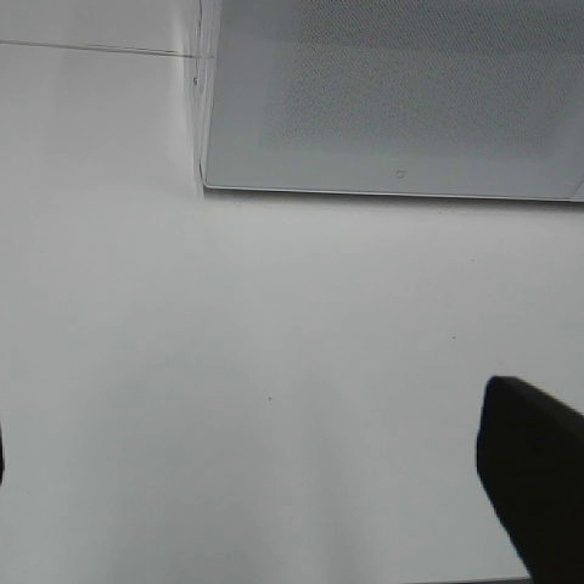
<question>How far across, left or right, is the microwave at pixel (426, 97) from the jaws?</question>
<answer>right: 14.9 centimeters</answer>
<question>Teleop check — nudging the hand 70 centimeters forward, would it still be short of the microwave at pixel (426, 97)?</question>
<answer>no</answer>
